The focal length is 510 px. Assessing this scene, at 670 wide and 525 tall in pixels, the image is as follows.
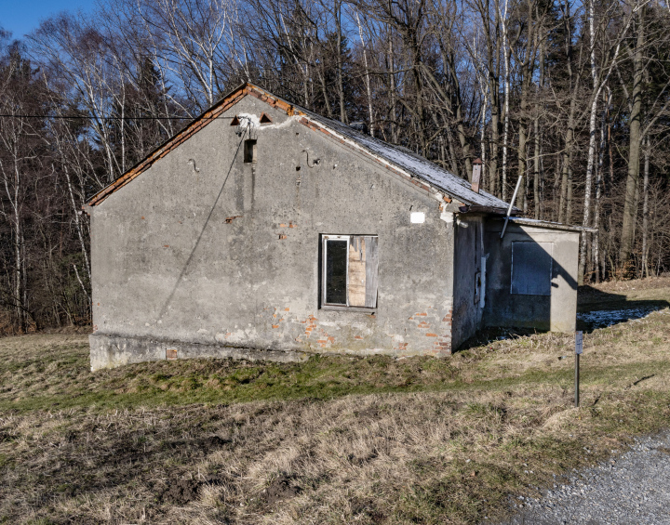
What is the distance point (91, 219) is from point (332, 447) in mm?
9470

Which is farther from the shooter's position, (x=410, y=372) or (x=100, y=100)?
(x=100, y=100)

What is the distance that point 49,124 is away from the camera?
953 inches

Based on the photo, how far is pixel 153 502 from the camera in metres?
4.68

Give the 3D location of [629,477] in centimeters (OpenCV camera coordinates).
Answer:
(266, 194, 461)

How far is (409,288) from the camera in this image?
9906 millimetres

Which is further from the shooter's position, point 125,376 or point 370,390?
point 125,376

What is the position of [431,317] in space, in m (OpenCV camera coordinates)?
(1.85, 1.05, 9.80)

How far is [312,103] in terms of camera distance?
24.4 meters

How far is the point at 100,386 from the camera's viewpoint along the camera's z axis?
10.7 metres

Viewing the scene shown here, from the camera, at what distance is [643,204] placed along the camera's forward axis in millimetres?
23688

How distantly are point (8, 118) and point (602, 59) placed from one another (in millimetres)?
26558

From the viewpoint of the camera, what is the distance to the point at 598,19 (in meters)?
21.4

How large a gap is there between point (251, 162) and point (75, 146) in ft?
57.6

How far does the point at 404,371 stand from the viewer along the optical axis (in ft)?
30.6

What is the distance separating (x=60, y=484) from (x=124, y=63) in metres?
23.0

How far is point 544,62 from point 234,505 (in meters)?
26.7

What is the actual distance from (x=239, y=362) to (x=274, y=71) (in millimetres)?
18789

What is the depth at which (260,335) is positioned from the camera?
1098 centimetres

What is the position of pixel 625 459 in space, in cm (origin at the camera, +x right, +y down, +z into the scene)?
(281, 191, 494)

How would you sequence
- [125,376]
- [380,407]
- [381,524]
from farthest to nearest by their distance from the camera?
[125,376] → [380,407] → [381,524]

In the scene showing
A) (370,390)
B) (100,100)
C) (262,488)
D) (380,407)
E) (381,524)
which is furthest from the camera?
(100,100)

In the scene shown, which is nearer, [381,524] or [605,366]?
[381,524]
